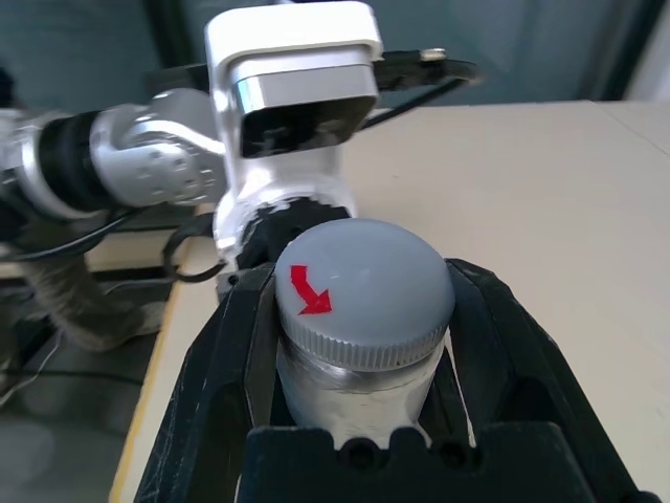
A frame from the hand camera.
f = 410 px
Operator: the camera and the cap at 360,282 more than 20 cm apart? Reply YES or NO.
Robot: NO
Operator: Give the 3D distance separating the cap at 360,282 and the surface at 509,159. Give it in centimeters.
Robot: 49.8 cm
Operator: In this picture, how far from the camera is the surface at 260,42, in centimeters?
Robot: 12.7 cm
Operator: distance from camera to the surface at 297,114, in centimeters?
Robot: 13.8 cm
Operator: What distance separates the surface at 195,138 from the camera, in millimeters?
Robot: 223 mm
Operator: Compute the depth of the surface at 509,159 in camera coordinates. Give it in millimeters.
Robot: 532 mm
